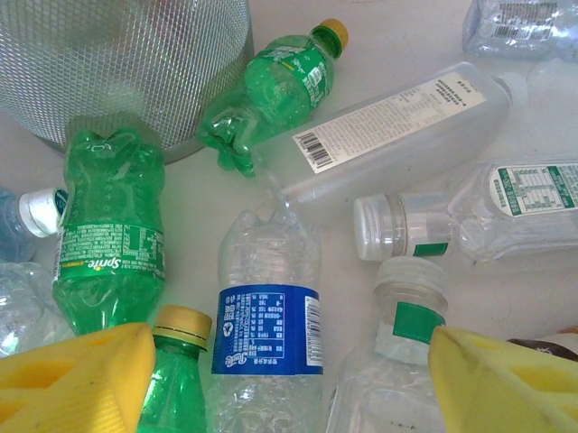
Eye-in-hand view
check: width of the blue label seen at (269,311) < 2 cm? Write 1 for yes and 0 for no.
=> 0
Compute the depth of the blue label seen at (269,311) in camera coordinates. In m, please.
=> 0.169 m
